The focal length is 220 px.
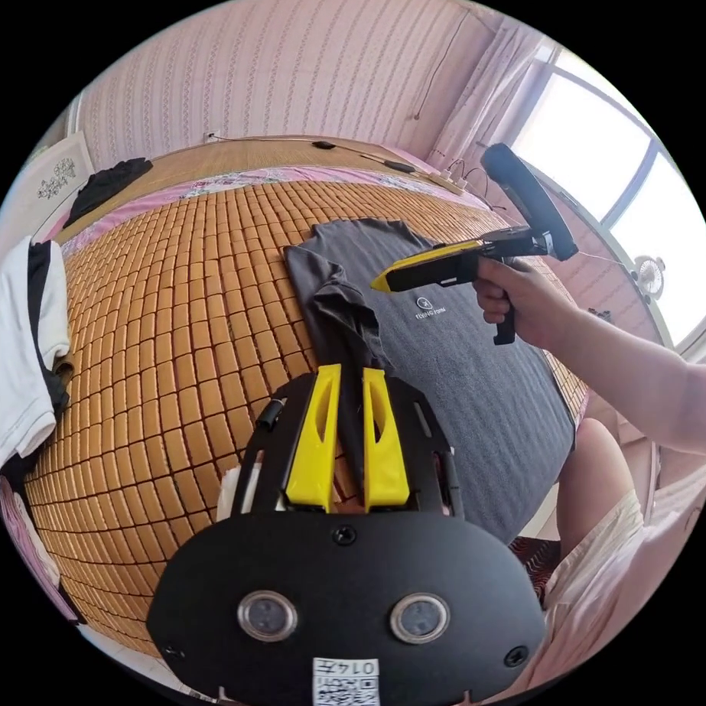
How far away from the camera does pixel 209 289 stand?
240mm

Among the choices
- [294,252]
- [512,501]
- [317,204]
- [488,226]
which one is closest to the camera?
[512,501]

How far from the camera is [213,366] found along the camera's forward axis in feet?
0.642

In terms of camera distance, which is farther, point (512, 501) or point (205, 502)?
point (512, 501)

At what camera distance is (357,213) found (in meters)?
0.419

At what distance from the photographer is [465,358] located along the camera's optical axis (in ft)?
0.909

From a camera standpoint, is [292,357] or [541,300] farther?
[292,357]

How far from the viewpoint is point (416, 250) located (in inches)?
15.28

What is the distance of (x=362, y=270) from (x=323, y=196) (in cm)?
28.5

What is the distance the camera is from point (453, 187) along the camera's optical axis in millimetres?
808

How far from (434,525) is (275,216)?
47.3 cm

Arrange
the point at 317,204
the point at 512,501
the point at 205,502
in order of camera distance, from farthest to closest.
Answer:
the point at 317,204
the point at 512,501
the point at 205,502

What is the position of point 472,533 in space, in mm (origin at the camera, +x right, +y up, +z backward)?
(33, -49, -40)

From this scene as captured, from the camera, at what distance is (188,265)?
252mm

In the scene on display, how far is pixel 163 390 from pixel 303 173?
67.9 centimetres

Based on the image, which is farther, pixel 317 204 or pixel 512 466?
pixel 317 204

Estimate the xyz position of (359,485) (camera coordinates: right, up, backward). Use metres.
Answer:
(0.006, -0.120, -0.173)

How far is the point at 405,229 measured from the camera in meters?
0.406

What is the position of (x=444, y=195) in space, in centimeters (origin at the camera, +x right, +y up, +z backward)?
(38.4, 67.4, -72.9)

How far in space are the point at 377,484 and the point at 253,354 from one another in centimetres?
19.5

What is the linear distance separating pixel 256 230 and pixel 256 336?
0.229m

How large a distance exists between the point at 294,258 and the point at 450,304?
0.254 meters

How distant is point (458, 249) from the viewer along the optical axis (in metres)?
0.172
